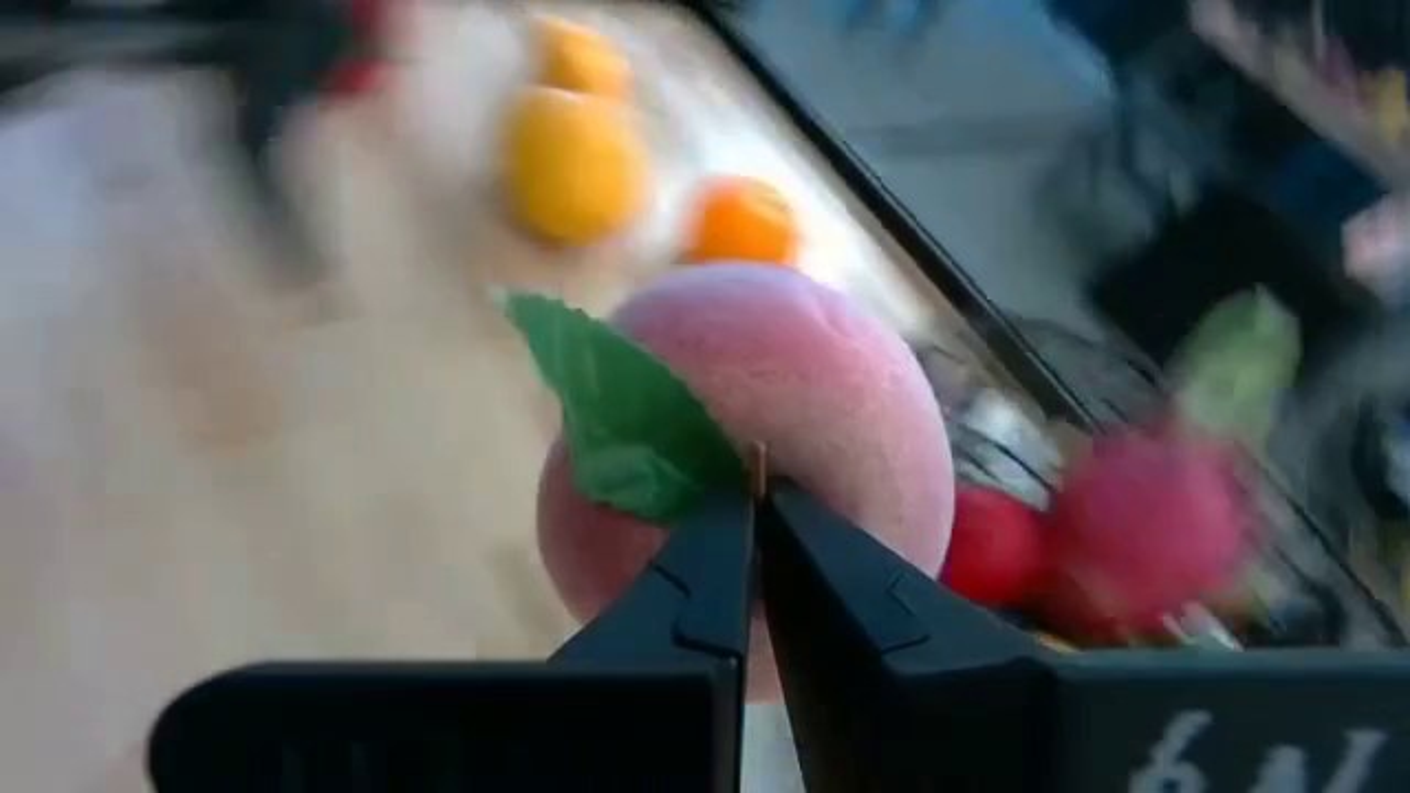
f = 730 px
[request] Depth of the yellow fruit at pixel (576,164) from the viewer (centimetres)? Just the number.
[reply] 37.5
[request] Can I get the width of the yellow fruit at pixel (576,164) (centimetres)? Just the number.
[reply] 7.6
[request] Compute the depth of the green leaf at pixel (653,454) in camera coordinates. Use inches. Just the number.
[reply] 4.2
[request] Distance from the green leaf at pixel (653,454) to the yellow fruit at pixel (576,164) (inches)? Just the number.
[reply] 12.0
